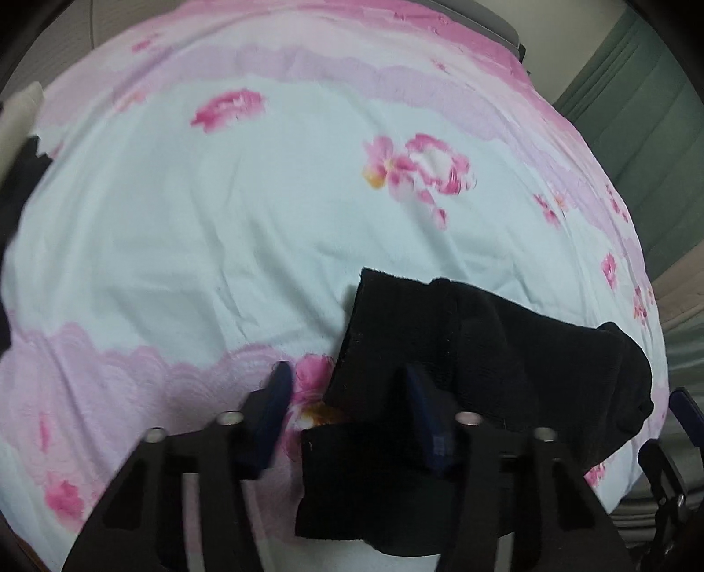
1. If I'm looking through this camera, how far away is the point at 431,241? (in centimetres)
18.7 cm
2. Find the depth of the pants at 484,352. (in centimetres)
12.5 cm
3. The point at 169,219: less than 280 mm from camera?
Yes
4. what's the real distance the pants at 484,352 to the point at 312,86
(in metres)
0.279 m
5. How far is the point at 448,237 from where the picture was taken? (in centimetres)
19.1 cm
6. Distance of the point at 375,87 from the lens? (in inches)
9.3 in
